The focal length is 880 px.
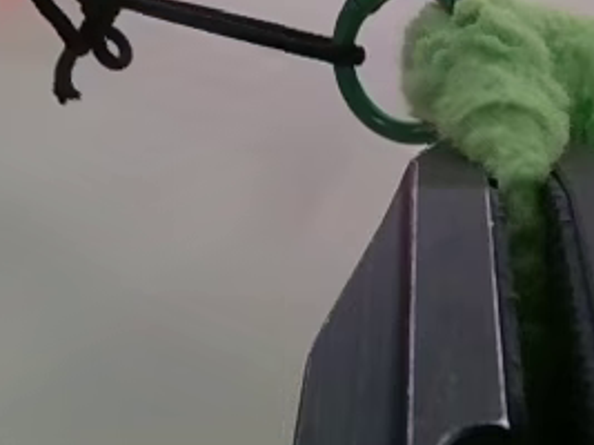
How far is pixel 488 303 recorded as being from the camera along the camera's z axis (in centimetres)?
6.5

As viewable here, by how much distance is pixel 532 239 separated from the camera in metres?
0.080

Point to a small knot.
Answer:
[83,34]

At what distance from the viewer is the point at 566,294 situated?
68 millimetres

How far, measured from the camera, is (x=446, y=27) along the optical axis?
9.6 centimetres

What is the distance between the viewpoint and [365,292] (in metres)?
0.070

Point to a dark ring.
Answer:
[383,50]

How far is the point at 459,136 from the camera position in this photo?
8.6cm

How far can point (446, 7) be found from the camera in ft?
0.322

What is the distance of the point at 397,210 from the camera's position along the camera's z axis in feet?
0.259
